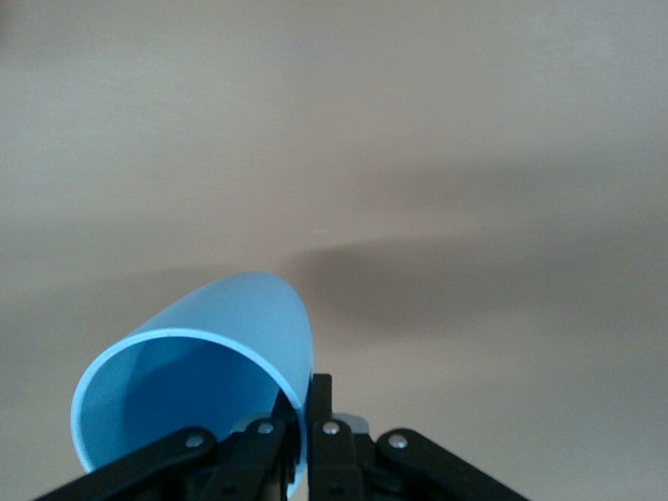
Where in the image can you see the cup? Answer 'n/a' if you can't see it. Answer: x=199, y=365
